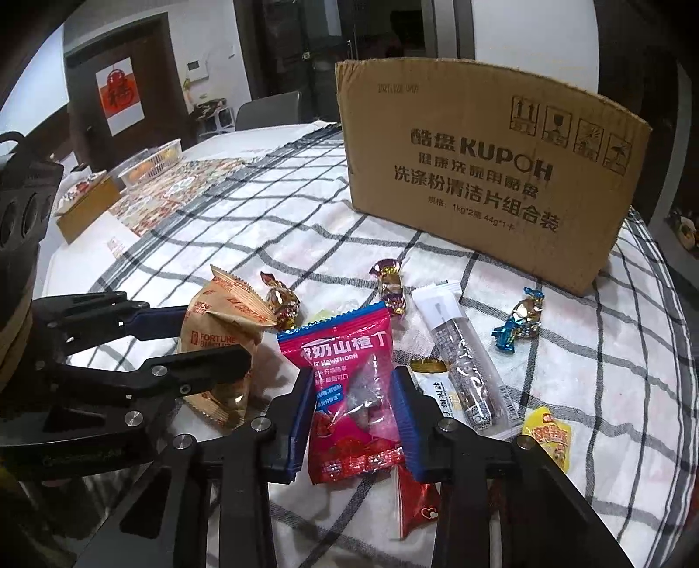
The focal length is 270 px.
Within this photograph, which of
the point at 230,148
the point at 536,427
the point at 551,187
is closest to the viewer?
the point at 536,427

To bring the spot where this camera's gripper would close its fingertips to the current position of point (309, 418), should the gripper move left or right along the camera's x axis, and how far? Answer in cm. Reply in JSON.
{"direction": "left", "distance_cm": 1.8}

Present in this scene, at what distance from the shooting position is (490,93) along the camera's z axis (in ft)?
0.35

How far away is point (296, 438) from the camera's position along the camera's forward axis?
0.07 meters

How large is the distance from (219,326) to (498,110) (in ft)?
0.65

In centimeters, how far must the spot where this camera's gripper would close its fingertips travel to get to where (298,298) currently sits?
8.3

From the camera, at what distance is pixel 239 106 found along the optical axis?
5.218 ft

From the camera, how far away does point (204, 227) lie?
291 mm

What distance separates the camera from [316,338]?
0.412 feet

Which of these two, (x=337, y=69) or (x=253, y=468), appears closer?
(x=253, y=468)

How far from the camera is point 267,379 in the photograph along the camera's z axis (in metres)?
0.15

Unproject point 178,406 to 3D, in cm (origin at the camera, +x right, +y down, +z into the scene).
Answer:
(-11.4, 6.8, 13.9)

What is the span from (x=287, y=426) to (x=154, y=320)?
10.4 centimetres

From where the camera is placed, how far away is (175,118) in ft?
4.81

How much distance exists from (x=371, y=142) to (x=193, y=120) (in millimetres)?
2360

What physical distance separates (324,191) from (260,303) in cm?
21.4

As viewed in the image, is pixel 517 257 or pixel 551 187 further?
pixel 517 257

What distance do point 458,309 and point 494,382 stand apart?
0.05 m

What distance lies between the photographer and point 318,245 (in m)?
0.23

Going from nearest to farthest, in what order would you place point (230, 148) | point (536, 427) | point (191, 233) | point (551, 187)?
point (536, 427)
point (551, 187)
point (191, 233)
point (230, 148)

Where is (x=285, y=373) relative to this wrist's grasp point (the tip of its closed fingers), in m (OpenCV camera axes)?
(-0.041, 0.007, 0.023)

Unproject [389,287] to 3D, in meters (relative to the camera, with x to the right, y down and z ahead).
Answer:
(0.023, -0.009, 0.170)

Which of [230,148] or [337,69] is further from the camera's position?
[230,148]

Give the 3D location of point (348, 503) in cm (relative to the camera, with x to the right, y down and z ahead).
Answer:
(-0.2, 9.5, 10.1)

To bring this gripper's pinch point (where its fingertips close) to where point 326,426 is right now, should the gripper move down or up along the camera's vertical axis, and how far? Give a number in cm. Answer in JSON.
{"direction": "down", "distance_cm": 1.8}

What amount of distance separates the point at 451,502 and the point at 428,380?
0.08 meters

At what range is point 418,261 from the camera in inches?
8.03
